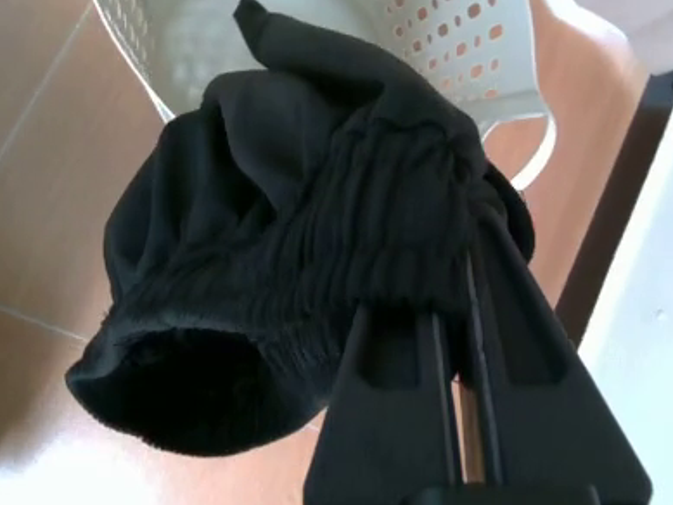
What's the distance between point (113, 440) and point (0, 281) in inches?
about 9.3 in

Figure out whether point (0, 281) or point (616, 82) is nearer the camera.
point (0, 281)

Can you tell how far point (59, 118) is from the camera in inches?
about 28.8 in

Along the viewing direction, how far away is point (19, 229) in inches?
about 28.2 in

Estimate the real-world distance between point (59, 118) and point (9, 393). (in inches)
about 13.3 in

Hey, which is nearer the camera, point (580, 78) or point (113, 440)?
point (113, 440)

